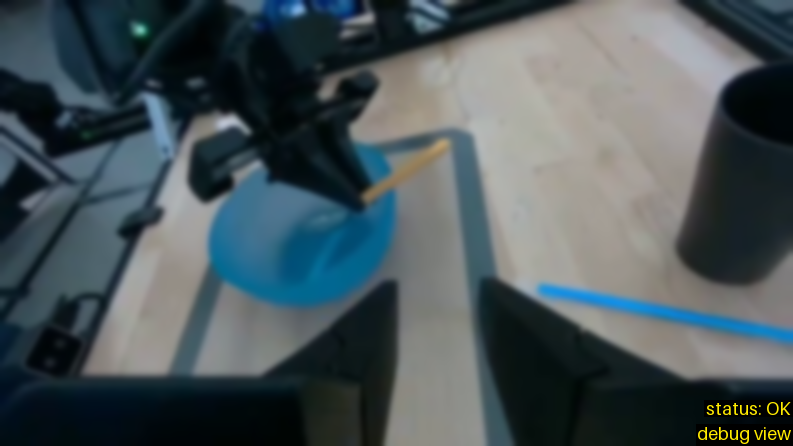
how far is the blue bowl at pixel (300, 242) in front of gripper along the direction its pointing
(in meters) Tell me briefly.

Roughly 0.280m.

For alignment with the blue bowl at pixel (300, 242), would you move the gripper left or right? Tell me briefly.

left

